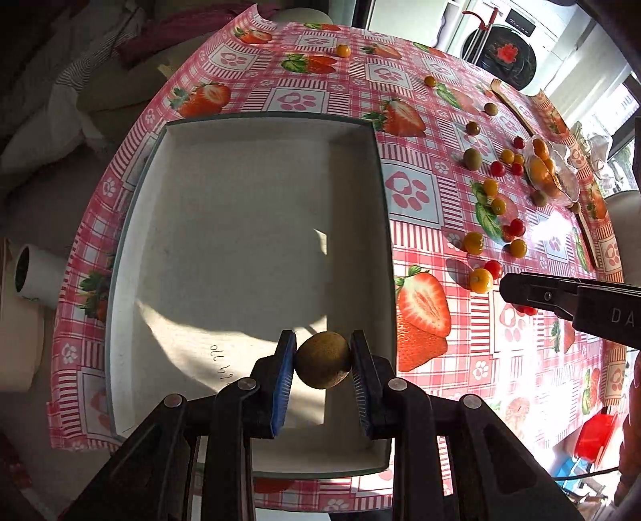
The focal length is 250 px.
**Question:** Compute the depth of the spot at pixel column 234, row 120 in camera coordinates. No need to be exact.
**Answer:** 195 millimetres

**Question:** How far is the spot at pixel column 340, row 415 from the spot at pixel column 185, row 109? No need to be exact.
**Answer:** 367 millimetres

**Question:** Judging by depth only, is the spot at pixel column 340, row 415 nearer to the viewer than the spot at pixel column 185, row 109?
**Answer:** yes

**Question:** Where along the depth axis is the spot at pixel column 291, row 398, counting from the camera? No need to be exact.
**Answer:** 164 millimetres

